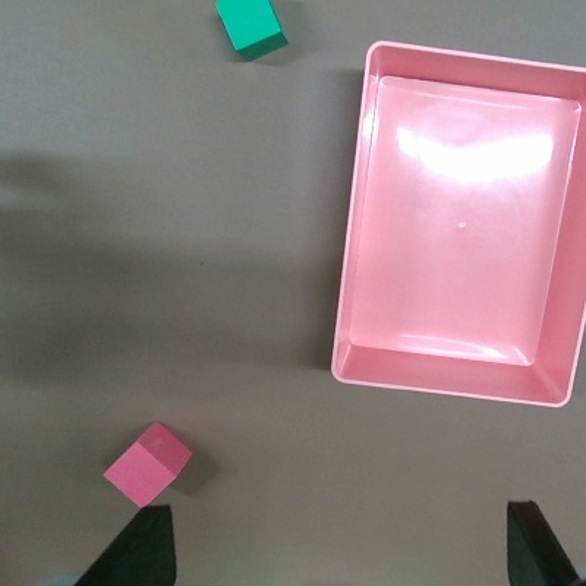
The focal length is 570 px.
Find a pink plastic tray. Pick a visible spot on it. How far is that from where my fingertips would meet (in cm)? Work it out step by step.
Where the fingertips would meet: pixel (340, 510), depth ≈ 16.4 cm
Pink plastic tray: pixel (487, 156), depth ≈ 60.8 cm
Ahead = object depth - fingertip depth = 60.8 - 16.4 = 44.4 cm
Right of the fingertips ≈ 12.8 cm
Down from the fingertips ≈ -21.9 cm
Total distance = √(ahead² + right² + down²) = √(44.4² + 12.8² + (-21.9)²) = 51.1 cm
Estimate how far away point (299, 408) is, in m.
0.675
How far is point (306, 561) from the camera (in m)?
0.721
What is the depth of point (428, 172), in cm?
61.4
